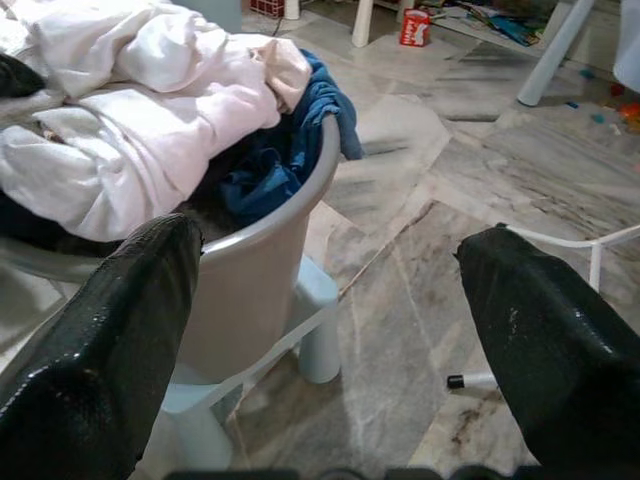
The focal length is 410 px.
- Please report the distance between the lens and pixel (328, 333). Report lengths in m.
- 0.714 metres
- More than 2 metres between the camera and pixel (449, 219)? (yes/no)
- no
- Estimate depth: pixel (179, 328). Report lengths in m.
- 0.089 metres
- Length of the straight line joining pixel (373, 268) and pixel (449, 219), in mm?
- 306 millimetres
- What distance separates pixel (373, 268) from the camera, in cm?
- 103.8 centimetres
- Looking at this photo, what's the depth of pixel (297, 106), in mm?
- 408 millimetres
